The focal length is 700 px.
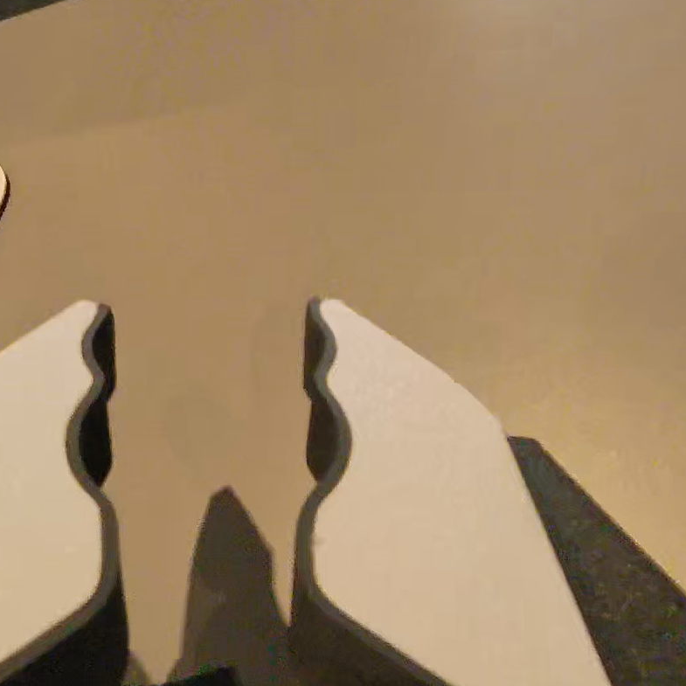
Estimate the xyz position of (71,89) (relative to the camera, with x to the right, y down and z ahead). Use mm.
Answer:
(-127, -116, 310)

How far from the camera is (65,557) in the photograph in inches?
2.89

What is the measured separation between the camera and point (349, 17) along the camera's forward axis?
27.3cm

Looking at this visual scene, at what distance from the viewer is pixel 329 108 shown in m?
0.248

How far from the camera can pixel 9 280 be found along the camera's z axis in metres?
0.250

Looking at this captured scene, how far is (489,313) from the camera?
0.187 m

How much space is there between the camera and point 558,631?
7.6 cm

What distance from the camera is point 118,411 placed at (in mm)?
202

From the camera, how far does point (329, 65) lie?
261 millimetres

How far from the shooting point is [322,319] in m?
0.129
